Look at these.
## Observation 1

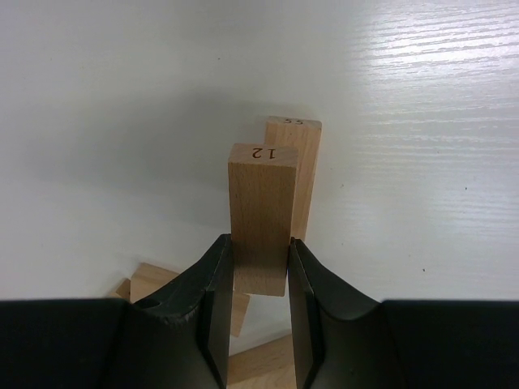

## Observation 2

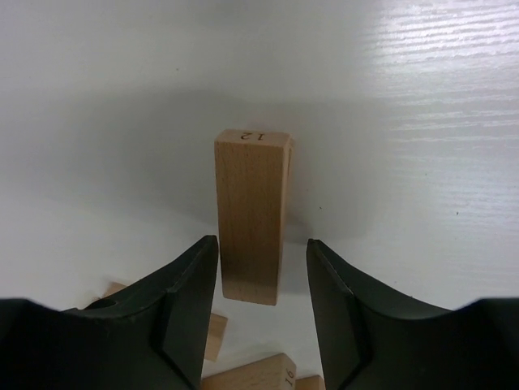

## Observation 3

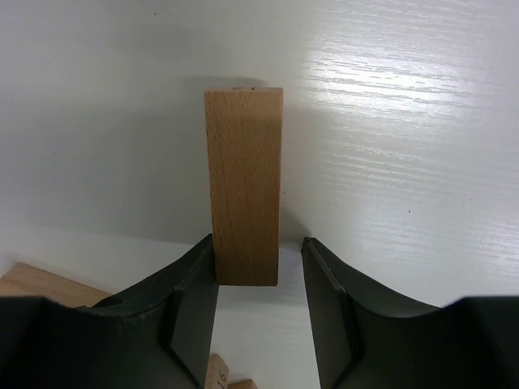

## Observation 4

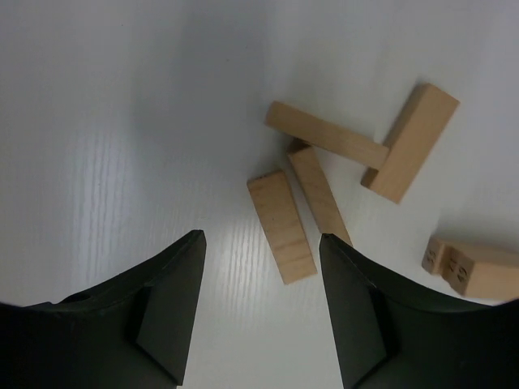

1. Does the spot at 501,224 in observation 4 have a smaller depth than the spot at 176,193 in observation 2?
no
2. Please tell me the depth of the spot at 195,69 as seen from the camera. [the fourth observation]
~19.6 centimeters
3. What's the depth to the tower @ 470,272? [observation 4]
~19.9 centimeters
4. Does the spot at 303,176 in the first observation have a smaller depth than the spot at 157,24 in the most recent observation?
yes
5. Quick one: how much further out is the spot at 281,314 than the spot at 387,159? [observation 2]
~5.3 centimeters
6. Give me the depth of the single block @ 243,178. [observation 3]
~11.2 centimeters
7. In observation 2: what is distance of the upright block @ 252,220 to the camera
~12.3 centimeters
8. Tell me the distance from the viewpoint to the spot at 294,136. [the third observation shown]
~13.0 centimeters
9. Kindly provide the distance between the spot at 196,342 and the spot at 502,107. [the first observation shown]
~15.0 centimeters
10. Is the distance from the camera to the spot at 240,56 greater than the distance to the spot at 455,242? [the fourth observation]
no
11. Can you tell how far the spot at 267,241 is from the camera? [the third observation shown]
~12.2 centimeters
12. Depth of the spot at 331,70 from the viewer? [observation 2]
~11.8 centimeters
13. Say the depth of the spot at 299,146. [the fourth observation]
~20.6 centimeters
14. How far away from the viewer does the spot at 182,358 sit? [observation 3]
~7.9 centimeters
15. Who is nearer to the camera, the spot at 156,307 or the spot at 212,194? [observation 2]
the spot at 156,307
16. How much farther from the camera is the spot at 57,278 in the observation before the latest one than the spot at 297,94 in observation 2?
3.4 centimeters
